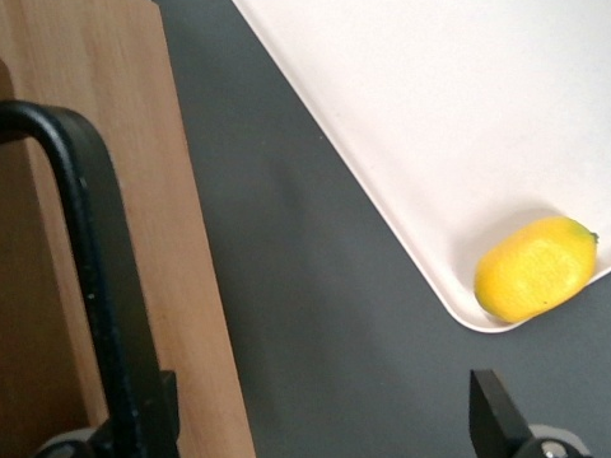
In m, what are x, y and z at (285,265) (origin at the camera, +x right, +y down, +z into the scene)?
(-0.015, 0.029, 0.397)

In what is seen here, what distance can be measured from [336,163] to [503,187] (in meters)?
0.123

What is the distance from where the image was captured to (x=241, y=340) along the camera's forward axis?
0.420m

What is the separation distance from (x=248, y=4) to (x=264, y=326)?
0.255 m

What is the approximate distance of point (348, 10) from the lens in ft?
1.142

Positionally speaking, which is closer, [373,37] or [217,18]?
[373,37]

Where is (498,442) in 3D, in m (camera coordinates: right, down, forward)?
(0.043, 0.047, 0.106)

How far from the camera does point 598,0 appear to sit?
0.294 meters

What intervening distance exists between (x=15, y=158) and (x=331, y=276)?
0.269 m

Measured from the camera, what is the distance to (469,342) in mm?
358

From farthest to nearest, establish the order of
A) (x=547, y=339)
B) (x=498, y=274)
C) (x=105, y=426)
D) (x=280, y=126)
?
(x=280, y=126), (x=547, y=339), (x=498, y=274), (x=105, y=426)

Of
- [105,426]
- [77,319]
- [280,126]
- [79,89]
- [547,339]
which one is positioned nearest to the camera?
[105,426]

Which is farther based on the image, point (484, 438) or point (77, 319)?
point (77, 319)

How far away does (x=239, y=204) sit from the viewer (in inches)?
15.84

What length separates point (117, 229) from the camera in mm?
116

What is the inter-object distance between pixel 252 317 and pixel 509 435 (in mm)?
323

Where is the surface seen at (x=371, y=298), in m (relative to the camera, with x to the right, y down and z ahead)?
(0.051, 0.053, 0.377)

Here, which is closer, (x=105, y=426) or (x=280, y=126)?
(x=105, y=426)

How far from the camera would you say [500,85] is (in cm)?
32.1

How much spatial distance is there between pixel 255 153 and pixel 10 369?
11.10 inches

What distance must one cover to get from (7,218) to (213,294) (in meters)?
0.105

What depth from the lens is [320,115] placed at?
14.41 inches

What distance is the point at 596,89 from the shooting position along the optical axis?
302 mm
